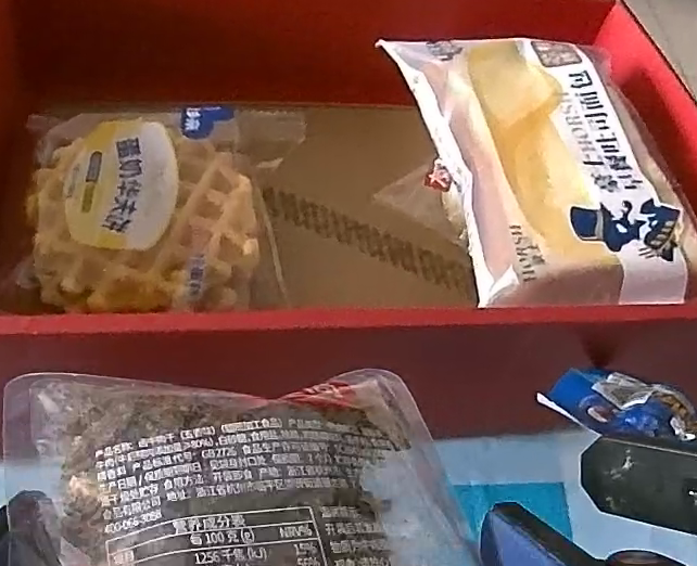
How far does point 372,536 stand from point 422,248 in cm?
20.0

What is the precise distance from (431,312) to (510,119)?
0.326 feet

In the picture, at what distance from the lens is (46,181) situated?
0.26 m

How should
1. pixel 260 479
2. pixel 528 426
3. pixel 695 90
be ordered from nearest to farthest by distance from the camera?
1. pixel 260 479
2. pixel 528 426
3. pixel 695 90

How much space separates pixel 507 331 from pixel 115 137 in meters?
0.15

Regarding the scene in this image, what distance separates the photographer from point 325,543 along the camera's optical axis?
0.13m

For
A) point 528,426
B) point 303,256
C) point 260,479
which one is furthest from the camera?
point 303,256

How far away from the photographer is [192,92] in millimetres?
350

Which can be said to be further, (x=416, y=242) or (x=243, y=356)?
(x=416, y=242)

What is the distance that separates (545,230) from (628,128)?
72mm

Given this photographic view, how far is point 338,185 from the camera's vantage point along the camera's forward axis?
0.33 m

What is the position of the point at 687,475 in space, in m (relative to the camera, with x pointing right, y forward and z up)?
(0.070, 0.153, -0.038)

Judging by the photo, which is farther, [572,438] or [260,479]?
[572,438]

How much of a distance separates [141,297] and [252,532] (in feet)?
0.43

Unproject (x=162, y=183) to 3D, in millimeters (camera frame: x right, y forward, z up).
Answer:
(-61, 261, 33)

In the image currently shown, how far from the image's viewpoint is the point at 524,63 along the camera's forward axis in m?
0.30

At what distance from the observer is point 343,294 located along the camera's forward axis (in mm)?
298

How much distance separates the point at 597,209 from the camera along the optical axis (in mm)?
264

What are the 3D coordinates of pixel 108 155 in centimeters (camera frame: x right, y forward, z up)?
(-8.0, 26.3, 4.4)

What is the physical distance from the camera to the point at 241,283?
9.84 inches

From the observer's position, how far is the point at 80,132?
26.6 centimetres

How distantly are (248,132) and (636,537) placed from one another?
0.20 metres

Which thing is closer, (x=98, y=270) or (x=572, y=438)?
(x=98, y=270)
